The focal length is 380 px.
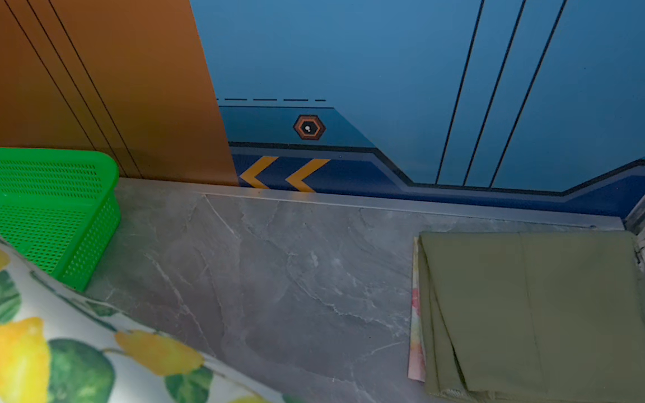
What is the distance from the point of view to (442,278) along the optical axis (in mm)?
481

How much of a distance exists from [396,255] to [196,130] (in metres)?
0.356

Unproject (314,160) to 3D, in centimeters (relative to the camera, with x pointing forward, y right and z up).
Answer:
(60.6, -1.9, 6.0)

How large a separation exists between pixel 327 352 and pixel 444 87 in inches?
13.19

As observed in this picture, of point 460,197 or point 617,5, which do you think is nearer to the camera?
point 617,5

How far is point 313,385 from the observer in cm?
44.0

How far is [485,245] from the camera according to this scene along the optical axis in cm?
50.1

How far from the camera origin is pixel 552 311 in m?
0.445

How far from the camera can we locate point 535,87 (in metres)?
0.483

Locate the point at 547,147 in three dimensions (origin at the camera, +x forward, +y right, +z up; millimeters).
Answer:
(541, 281, 64)

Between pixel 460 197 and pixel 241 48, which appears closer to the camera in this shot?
pixel 241 48

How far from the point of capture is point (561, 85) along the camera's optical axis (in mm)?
477

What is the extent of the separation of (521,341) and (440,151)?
0.807ft

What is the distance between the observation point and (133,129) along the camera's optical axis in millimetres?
601

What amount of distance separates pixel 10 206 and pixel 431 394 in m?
0.756

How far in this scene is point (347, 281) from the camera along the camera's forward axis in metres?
0.525

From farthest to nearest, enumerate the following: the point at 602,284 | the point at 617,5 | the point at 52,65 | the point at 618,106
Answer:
the point at 52,65 > the point at 618,106 > the point at 602,284 > the point at 617,5

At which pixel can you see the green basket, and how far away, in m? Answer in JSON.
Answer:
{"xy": [43, 207], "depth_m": 0.622}
